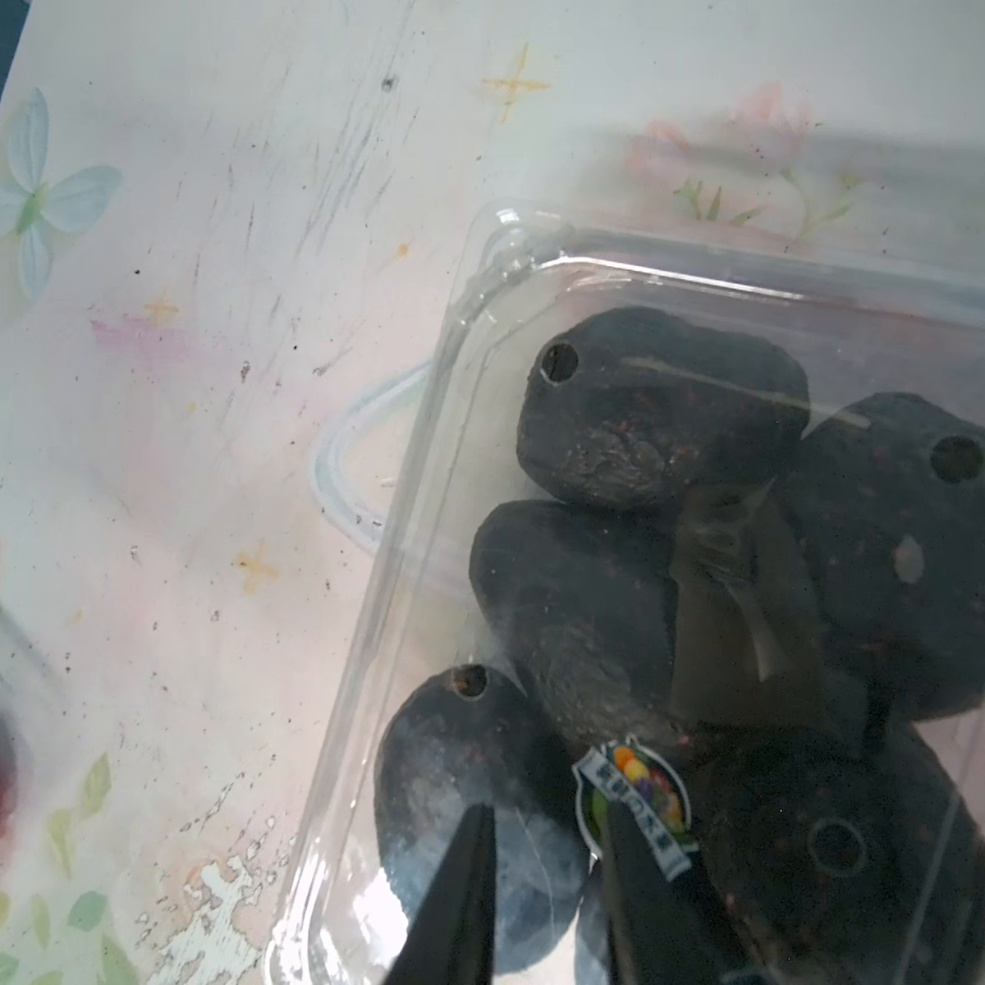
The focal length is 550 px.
1. In the approach direction, what's the distance between the fingertips and the small printed sticker (cm)? Format: JSON
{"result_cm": 1.2}
2. Where is the small printed sticker left-right relative to the gripper fingers, and how far (cm)? Format: JSON Count right as positive.
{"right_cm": 1.6}
